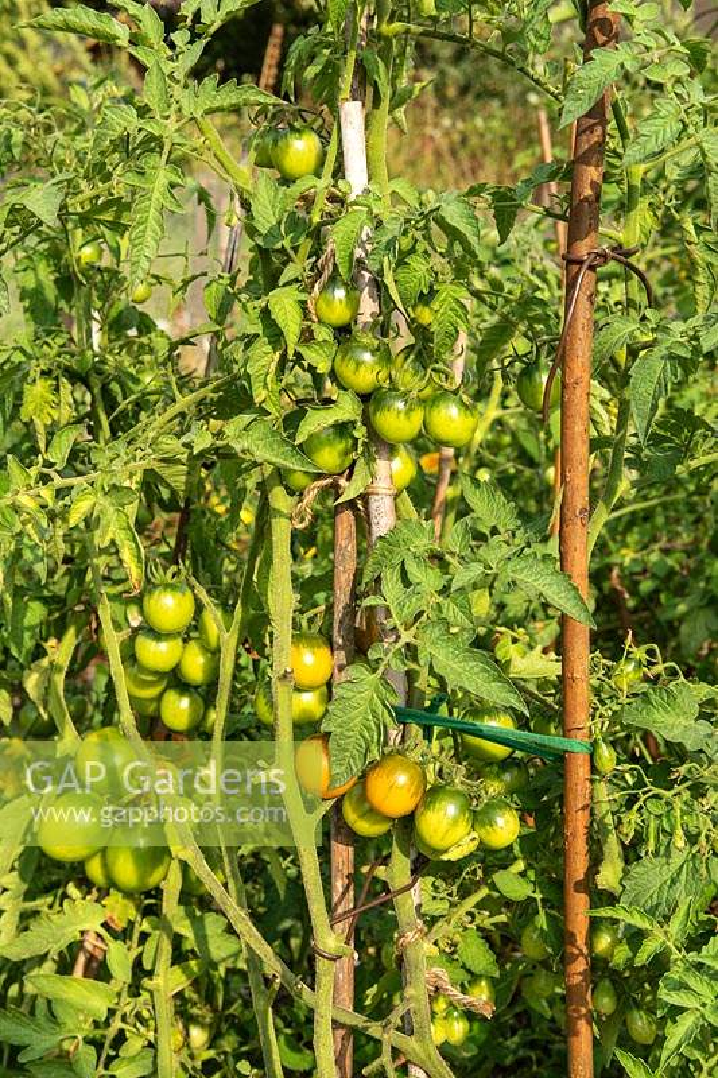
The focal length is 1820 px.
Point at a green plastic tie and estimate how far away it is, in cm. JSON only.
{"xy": [500, 735], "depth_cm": 136.9}
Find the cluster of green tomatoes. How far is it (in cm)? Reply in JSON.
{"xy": [173, 659], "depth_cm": 151.9}
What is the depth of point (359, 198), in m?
1.299
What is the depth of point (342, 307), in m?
1.346
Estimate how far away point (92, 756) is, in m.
1.542
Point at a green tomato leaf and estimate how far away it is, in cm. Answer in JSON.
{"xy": [359, 720], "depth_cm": 126.8}
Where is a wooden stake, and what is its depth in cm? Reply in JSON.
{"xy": [338, 826], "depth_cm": 143.1}
